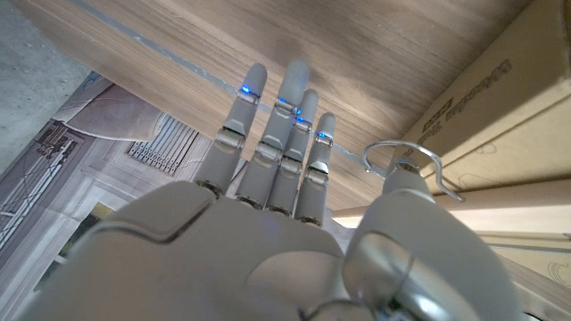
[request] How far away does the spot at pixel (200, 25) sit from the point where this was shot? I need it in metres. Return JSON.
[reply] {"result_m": 0.22}
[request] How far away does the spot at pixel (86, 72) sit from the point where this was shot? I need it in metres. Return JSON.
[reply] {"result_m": 0.54}
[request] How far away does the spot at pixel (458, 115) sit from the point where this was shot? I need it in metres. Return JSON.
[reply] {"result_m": 0.12}
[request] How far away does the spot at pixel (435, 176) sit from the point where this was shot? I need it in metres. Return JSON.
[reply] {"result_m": 0.13}
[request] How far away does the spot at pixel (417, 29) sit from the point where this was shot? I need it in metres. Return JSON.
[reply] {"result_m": 0.13}
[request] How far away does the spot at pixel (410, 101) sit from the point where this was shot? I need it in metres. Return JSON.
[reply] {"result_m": 0.17}
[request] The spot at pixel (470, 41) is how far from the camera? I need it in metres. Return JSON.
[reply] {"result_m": 0.12}
